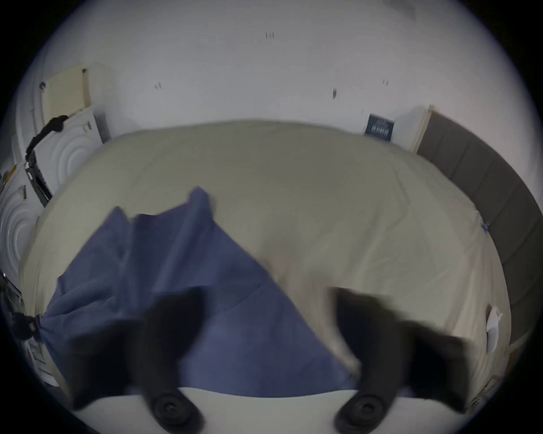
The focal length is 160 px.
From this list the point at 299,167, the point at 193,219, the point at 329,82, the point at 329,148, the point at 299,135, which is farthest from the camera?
the point at 329,82

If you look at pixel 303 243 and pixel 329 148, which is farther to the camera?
pixel 329 148

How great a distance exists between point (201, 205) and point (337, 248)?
21.0 cm

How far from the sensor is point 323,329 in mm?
137

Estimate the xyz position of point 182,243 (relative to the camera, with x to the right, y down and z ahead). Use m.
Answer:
(-0.115, 0.033, 0.186)

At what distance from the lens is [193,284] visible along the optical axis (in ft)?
0.525

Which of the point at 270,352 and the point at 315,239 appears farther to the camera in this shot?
the point at 315,239

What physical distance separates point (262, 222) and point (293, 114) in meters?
0.720

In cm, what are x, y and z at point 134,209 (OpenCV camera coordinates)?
(-26.4, -1.5, 23.5)

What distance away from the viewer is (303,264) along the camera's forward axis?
0.621ft

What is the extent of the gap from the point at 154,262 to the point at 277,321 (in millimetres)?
167

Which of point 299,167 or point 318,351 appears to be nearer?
point 318,351

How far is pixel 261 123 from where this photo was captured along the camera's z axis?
61.8 centimetres

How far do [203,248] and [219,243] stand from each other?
0.022 meters

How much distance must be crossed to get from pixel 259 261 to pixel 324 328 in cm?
10.8

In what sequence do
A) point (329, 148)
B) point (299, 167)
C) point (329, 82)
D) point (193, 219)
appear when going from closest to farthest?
1. point (193, 219)
2. point (299, 167)
3. point (329, 148)
4. point (329, 82)

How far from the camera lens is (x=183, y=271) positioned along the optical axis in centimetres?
16.9

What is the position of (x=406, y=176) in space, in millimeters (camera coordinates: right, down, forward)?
(425, -130, 378)

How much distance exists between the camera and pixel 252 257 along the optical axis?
7.56 inches

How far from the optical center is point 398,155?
0.510 metres

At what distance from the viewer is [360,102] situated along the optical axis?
609 mm

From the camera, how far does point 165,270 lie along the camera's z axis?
0.531 feet
